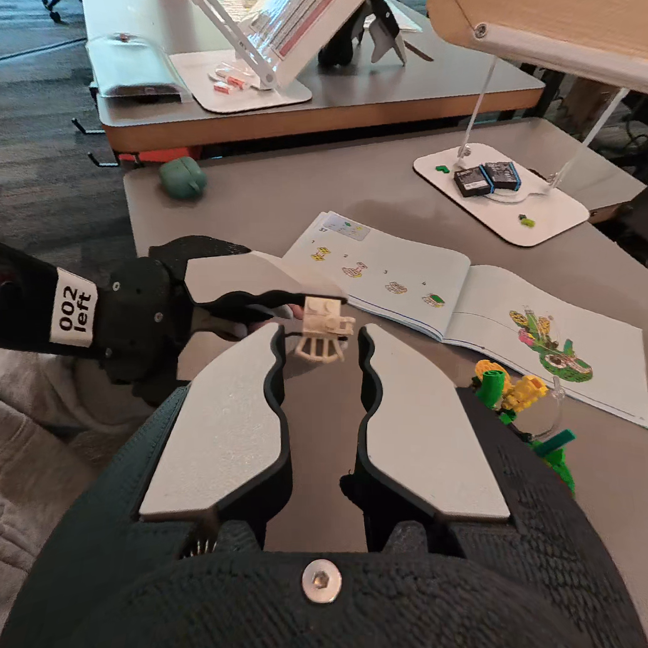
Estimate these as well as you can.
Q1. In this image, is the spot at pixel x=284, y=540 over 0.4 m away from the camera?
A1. No.

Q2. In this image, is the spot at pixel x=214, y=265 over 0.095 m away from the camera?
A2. Yes.

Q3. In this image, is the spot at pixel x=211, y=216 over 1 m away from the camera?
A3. No.

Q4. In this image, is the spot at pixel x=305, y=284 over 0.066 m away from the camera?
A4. Yes.

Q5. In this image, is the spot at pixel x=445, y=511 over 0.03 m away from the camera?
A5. Yes.

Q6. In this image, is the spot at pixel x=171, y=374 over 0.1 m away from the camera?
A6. Yes.

